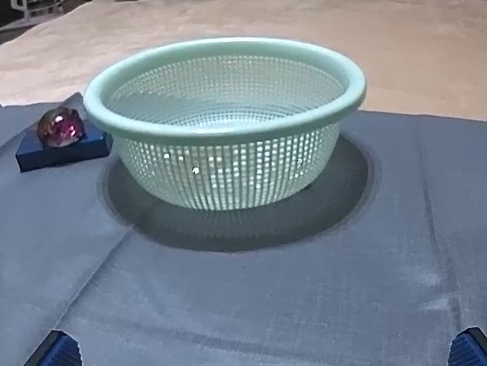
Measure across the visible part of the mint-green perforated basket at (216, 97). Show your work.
True size ≈ 14.7 cm
Opposite edges: (99, 127), (342, 122)
Size in pixels = √((342 - 99)² + (127 - 122)²) = 243 px
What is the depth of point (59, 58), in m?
0.735
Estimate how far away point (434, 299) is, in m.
0.227
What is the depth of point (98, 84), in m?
0.319
